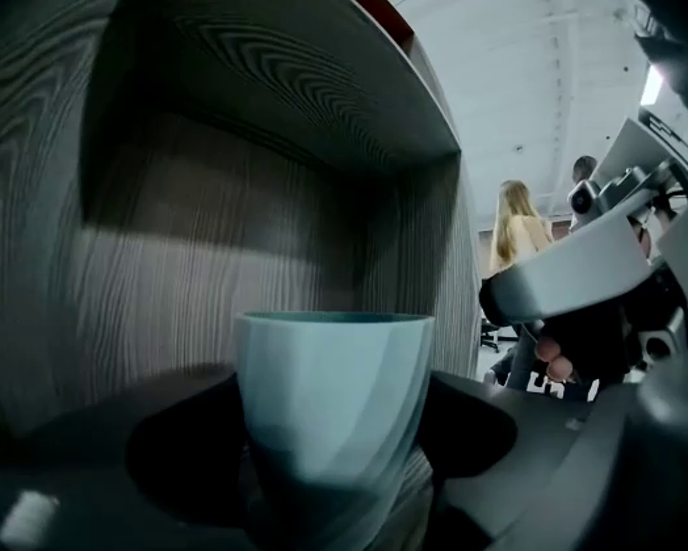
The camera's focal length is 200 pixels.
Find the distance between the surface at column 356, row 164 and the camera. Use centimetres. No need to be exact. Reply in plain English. The range from the camera to the surface at column 356, row 164 is 19 cm.
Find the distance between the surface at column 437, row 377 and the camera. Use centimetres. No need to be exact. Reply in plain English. The range from the camera to the surface at column 437, row 377 is 8 cm.
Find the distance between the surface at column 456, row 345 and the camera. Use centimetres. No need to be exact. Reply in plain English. The range from the camera to the surface at column 456, row 345 is 15 cm.
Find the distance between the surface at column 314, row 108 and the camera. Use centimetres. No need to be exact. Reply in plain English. The range from the camera to the surface at column 314, row 108 is 12 cm.
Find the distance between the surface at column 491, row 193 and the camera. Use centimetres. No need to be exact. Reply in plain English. The range from the camera to the surface at column 491, row 193 is 323 cm.
